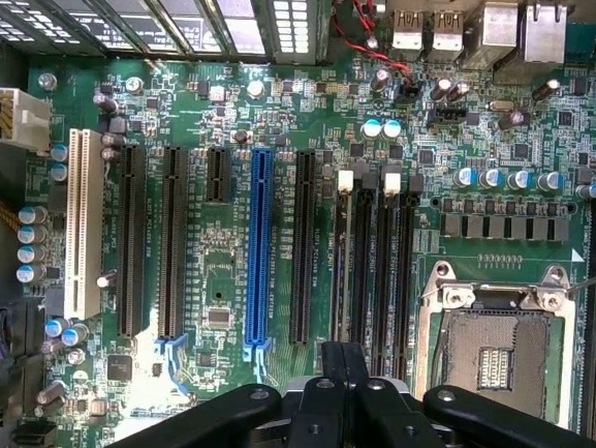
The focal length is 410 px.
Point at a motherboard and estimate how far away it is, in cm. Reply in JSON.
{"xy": [247, 215], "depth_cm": 19.6}
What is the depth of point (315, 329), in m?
0.197
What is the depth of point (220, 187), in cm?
18.8
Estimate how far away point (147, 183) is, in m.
0.195
